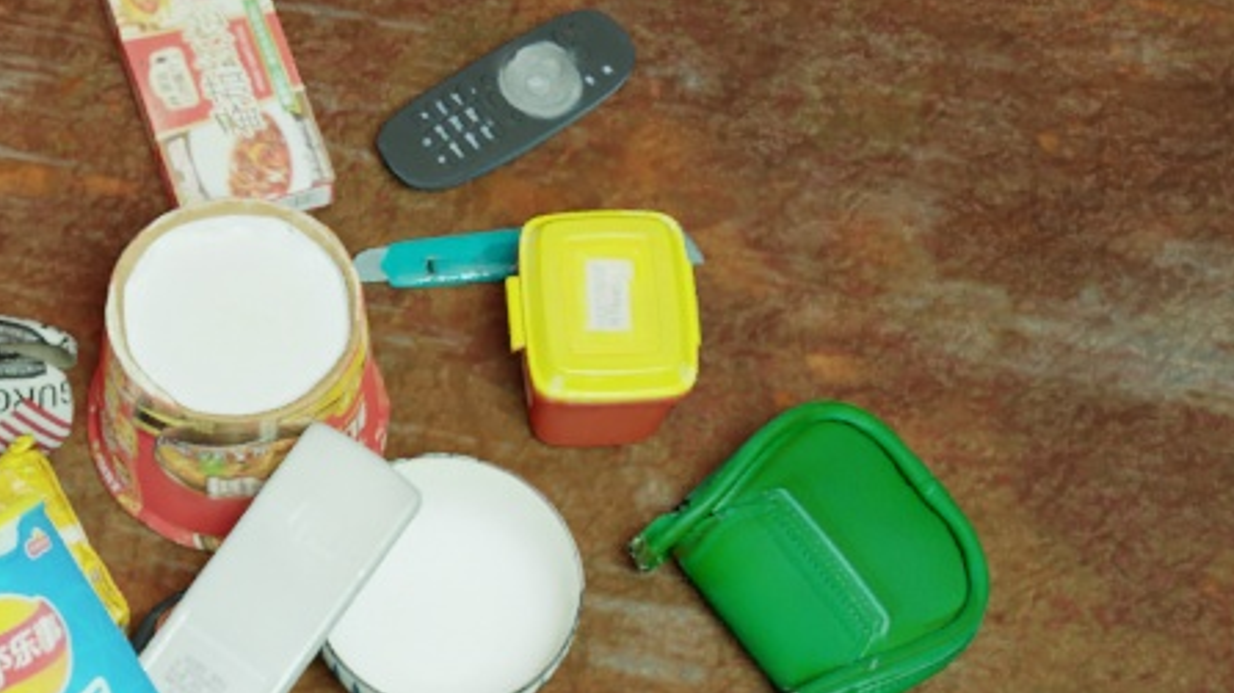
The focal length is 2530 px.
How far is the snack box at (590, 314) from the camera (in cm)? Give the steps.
Opposite edges: (602, 209), (602, 445)
True size ≈ 10.5 cm
Size in pixels = 445 - 209 = 236 px
Depth = focal length × true size / size in pixels = 2530 × 10.5 / 236 = 112.6 cm
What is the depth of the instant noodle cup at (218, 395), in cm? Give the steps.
Opposite edges: (209, 202), (209, 551)
True size ≈ 15.2 cm
Size in pixels = 551 - 202 = 349 px
Depth = focal length × true size / size in pixels = 2530 × 15.2 / 349 = 110.2 cm
